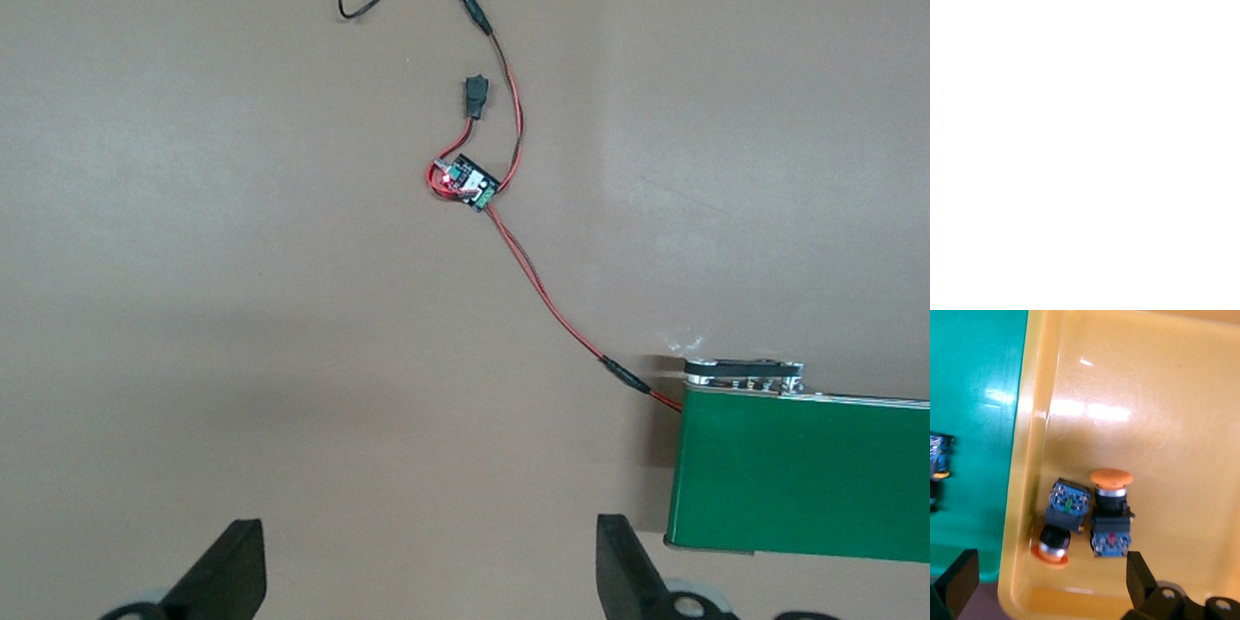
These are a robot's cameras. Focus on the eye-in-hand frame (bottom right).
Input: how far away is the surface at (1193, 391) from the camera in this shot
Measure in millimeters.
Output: 245 mm
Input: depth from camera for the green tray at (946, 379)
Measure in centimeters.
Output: 22.8 cm
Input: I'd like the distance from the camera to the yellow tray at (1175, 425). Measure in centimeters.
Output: 24.9 cm
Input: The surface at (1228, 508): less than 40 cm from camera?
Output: yes
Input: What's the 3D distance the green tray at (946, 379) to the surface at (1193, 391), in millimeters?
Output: 233 mm
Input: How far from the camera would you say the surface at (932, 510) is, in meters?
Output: 0.232 m
